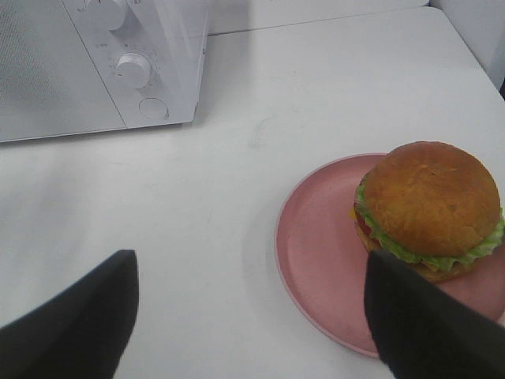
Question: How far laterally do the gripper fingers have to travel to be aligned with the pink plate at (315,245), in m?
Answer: Right 0.067 m.

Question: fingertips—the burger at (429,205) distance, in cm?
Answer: 22.7 cm.

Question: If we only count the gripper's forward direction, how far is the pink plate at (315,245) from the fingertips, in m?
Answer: 0.239 m.

